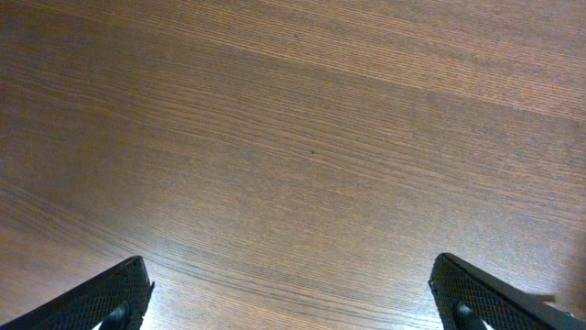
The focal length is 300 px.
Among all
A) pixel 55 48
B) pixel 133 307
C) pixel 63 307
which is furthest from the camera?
pixel 55 48

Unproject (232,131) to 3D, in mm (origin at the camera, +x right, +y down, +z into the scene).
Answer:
(-71, -39, 339)

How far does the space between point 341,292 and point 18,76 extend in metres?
0.471

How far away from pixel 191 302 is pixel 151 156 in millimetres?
180

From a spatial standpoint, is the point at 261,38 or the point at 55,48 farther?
the point at 55,48

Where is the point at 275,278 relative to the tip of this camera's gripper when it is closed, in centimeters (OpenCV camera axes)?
(-2.1, 9.5, 24.4)

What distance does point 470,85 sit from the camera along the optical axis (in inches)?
12.15

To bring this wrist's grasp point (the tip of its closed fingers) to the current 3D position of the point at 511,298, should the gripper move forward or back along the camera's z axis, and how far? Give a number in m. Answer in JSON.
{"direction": "back", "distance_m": 0.031}

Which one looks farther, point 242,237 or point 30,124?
point 30,124

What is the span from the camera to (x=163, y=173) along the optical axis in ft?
1.148

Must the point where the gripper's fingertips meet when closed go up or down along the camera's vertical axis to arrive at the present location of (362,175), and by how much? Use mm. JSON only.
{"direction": "up", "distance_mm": 23}

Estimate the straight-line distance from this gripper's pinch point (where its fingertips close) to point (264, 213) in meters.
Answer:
0.246

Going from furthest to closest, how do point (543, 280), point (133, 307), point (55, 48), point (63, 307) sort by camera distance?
point (55, 48), point (543, 280), point (133, 307), point (63, 307)

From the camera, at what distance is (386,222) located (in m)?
0.323

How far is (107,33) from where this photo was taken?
0.351m

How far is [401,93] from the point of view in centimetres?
31.7

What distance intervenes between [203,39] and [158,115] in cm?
10.2

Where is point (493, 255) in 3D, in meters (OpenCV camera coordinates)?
(0.212, 0.095, 0.312)

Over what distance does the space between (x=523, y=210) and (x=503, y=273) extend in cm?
7.0

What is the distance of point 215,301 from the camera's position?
0.348 metres

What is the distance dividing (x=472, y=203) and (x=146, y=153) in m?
0.369

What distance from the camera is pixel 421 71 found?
1.029ft

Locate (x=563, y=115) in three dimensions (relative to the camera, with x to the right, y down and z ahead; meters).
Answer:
(0.274, -0.051, 0.300)

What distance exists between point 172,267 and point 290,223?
0.153 metres

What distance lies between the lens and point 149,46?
0.346 meters

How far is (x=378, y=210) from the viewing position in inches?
12.75

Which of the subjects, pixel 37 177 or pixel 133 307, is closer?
pixel 133 307
